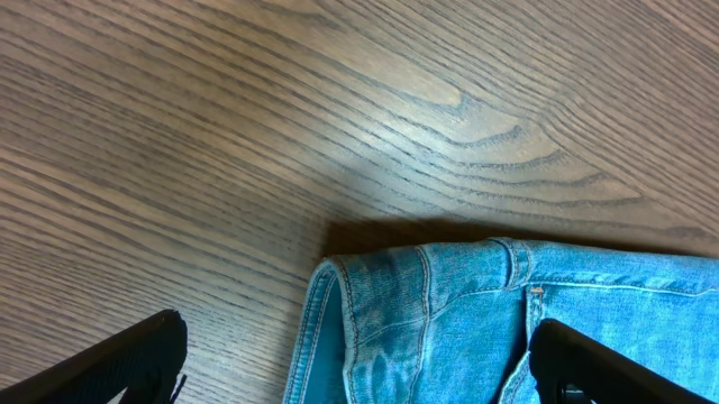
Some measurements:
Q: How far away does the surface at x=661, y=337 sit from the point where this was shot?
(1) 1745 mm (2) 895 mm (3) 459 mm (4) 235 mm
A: 4
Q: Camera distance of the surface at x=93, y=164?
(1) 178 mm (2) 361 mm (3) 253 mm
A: 1
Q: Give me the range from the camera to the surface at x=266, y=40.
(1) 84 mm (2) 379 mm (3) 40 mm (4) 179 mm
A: 4
